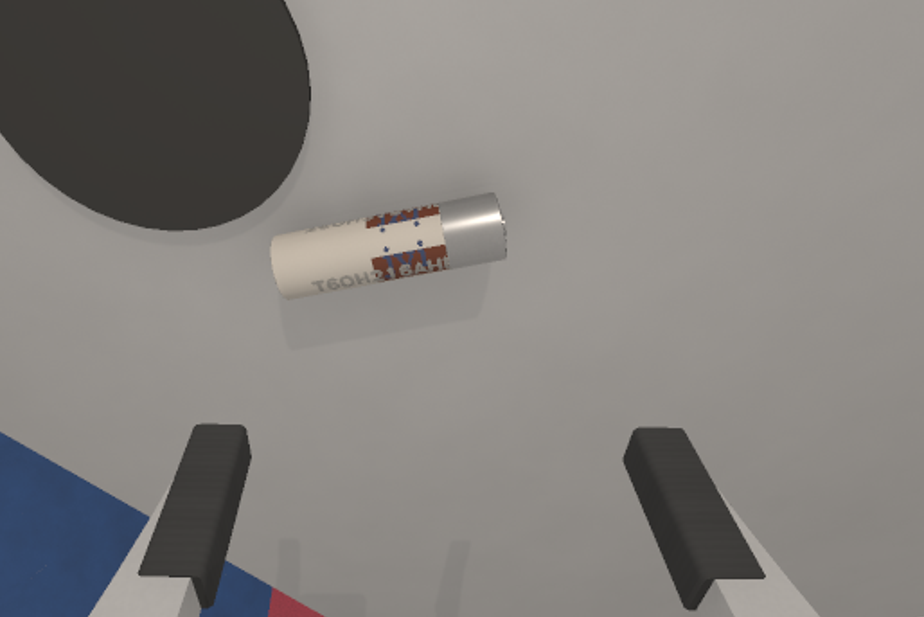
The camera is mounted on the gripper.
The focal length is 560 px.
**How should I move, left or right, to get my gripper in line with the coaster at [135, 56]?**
left

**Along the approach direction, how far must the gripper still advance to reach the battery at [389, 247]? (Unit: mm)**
71mm

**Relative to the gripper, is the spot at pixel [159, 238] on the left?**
yes

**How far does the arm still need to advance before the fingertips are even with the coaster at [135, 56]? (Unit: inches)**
3.3in

